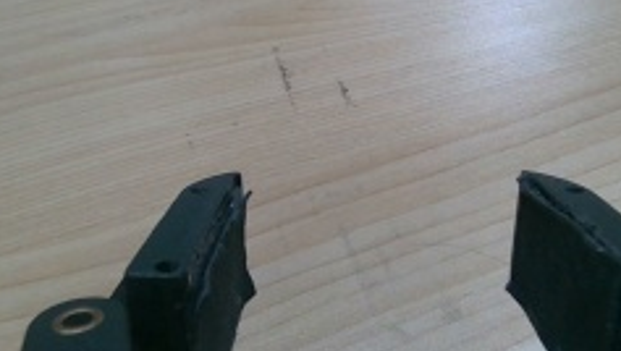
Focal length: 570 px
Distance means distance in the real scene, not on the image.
I want to know how far the spot at pixel x=590, y=318 is from the spot at pixel x=588, y=9. Round it. Answer: About 21 cm.
How long would a straight line from the spot at pixel x=617, y=326 to the spot at pixel x=297, y=108 be? Round it. Answer: About 17 cm.
I want to know how far the spot at pixel x=588, y=9 is from the camera. Round it. Answer: About 25 cm.
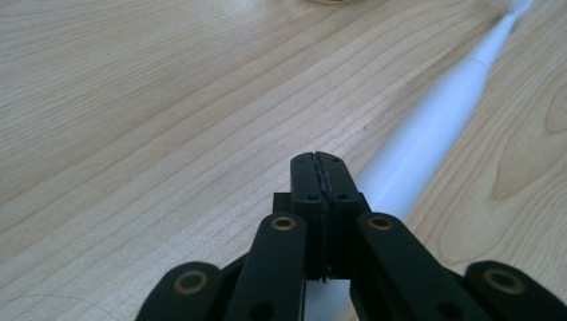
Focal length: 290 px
I want to know how far the spot at pixel x=535, y=92 is from the spot at pixel x=522, y=62. Round it. Answer: About 2 cm.
How long would a straight line from the spot at pixel x=462, y=48 to the spot at pixel x=215, y=252 be? Round it. Answer: About 18 cm.
I want to know how far the spot at pixel x=535, y=92 is from the camera. Round it. Answer: About 16 cm.
